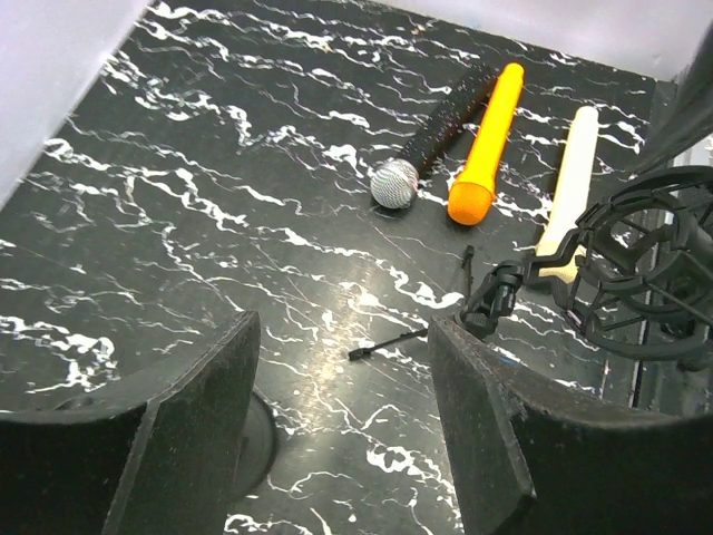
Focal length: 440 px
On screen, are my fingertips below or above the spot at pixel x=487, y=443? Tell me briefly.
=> In the picture, the fingertips are above the spot at pixel x=487, y=443.
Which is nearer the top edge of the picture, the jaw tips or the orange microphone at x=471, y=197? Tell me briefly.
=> The orange microphone at x=471, y=197 is closer to the top edge than the jaw tips.
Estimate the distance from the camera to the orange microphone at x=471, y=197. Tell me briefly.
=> Somewhere near 18.4 inches.
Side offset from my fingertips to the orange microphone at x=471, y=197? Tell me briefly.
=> Estimate: 5.2 inches to the right.
